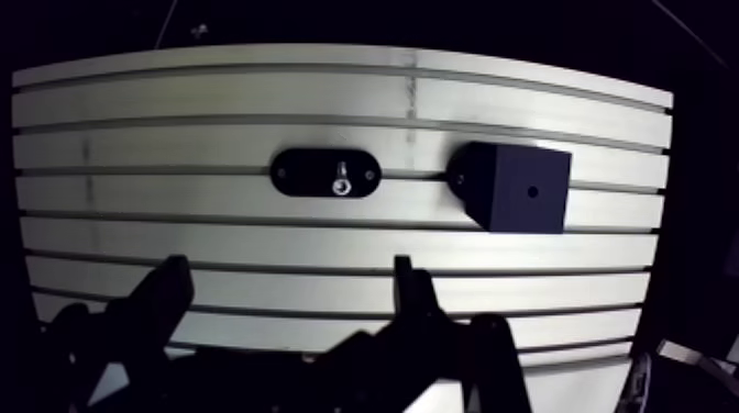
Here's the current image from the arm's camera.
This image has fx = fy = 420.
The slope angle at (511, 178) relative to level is 1°.
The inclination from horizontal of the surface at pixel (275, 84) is 0°.
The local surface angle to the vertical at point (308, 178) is 75°.
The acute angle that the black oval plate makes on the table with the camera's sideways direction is 3°.
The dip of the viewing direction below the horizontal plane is 78°.
